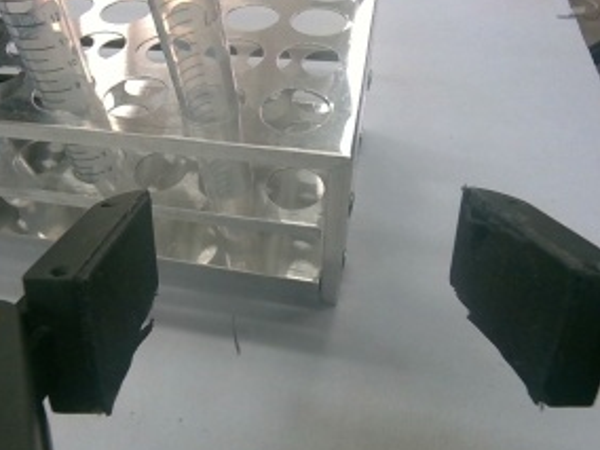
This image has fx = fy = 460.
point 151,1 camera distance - 108 mm.
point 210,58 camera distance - 116 mm.
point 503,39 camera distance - 280 mm.
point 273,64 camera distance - 139 mm.
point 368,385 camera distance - 151 mm.
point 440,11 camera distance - 302 mm.
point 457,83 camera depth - 254 mm.
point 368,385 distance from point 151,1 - 128 mm.
